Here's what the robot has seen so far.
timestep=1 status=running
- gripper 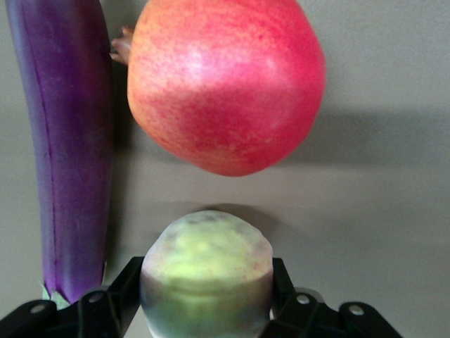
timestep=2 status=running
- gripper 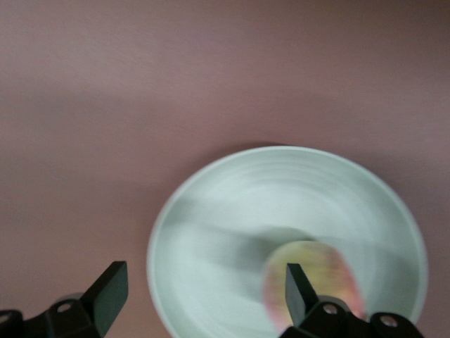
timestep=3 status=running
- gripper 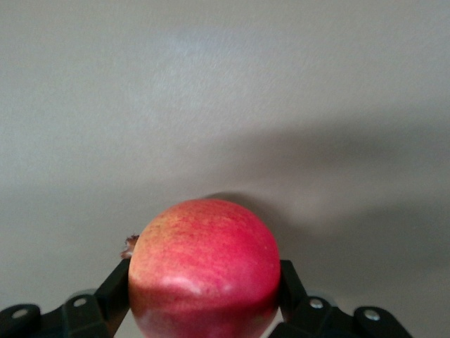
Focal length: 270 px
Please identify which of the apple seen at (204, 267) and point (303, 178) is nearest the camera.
the apple seen at (204, 267)
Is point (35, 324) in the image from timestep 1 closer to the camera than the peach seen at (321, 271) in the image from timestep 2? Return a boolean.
true
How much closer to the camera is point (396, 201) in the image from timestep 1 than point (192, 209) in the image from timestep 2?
8.1 centimeters
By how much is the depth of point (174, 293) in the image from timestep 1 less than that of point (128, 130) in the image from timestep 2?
13.0 centimeters
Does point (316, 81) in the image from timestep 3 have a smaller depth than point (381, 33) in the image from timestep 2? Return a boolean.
true
